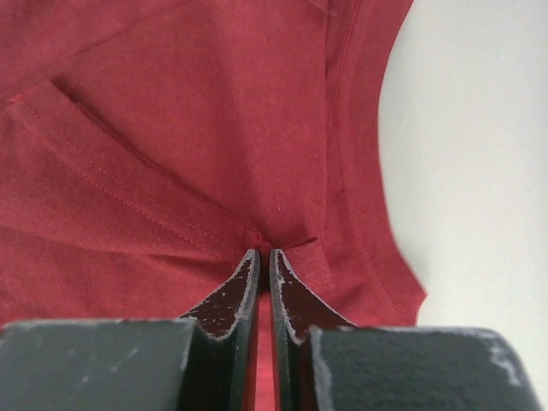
**Question:** Give me the depth of the cloth at (x=172, y=128).
**Answer:** 16.5 centimeters

**Question:** Is the spot at pixel (x=401, y=257) at a shallower depth than the spot at pixel (x=176, y=17)?
**Answer:** No

**Question:** Say the depth of the spot at pixel (x=509, y=64).
**Answer:** 17.7 centimeters

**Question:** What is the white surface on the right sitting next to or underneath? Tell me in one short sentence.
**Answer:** The white surface is under the red fabric.

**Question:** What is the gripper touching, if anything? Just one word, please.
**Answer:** Fabric

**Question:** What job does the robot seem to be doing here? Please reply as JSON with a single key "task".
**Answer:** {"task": "handling or folding a garment"}

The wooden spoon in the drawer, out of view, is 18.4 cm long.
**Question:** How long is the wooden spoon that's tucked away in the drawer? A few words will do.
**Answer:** 18.4 cm long

